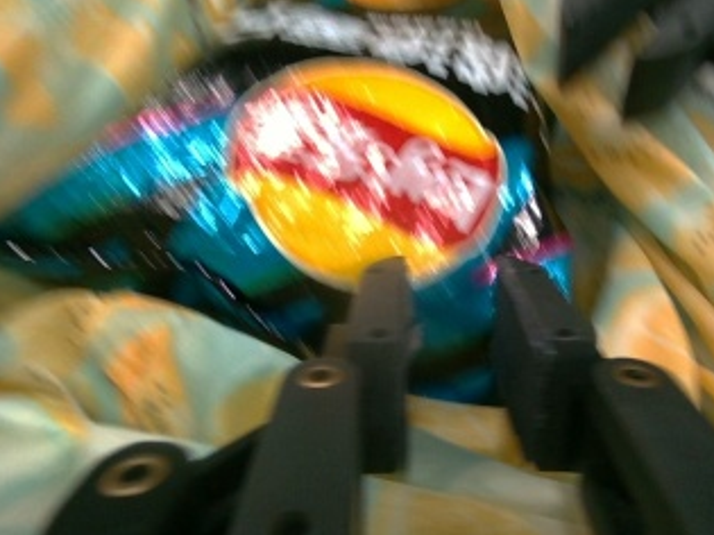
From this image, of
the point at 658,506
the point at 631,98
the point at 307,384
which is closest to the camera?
the point at 658,506

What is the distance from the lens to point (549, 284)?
0.087 metres

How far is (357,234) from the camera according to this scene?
11.4 centimetres

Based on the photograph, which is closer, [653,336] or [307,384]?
[307,384]

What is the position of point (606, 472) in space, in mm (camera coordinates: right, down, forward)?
(34, 28, 64)

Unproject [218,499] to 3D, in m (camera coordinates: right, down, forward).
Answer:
(-0.018, 0.030, 0.066)

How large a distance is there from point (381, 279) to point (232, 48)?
8.8 centimetres

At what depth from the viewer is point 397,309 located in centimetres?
8.5

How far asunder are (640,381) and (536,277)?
0.030 meters

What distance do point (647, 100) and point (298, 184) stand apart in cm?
8.2

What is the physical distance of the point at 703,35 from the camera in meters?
0.098

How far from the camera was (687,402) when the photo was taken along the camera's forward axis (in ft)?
0.190

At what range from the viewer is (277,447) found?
0.202ft

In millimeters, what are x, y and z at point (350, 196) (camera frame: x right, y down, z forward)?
(-1, -17, 116)

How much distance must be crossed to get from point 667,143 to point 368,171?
0.233 ft

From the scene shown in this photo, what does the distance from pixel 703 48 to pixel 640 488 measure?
3.96 inches

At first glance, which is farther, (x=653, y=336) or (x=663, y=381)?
(x=653, y=336)

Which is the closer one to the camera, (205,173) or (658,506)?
(658,506)

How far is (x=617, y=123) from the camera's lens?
11.3 cm

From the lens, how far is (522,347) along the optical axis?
0.076 m

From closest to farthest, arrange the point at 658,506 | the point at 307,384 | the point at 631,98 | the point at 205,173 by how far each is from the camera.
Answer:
the point at 658,506
the point at 307,384
the point at 631,98
the point at 205,173

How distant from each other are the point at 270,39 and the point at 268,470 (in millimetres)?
122

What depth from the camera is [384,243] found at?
112 millimetres
